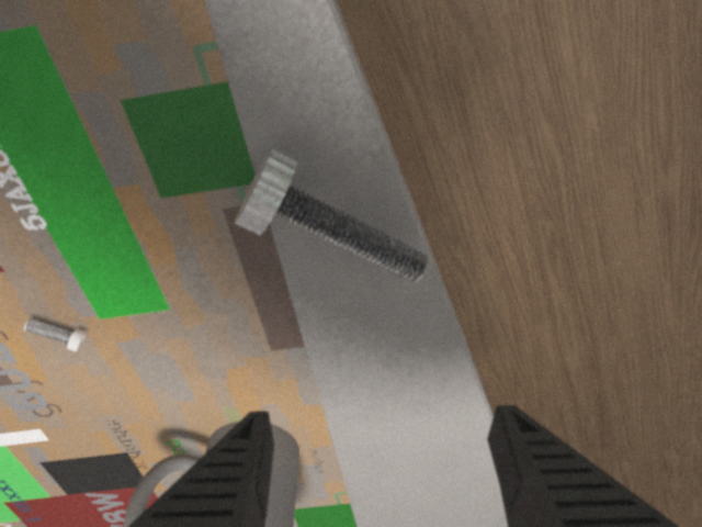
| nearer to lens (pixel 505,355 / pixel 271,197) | Pixel 271,197 |
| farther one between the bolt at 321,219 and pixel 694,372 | Pixel 694,372 |
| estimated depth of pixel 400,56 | 95.7 centimeters |
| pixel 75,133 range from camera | 22.5 centimeters |
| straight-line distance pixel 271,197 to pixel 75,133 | 10.0 centimeters |
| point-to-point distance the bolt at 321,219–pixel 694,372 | 164.8 centimeters |
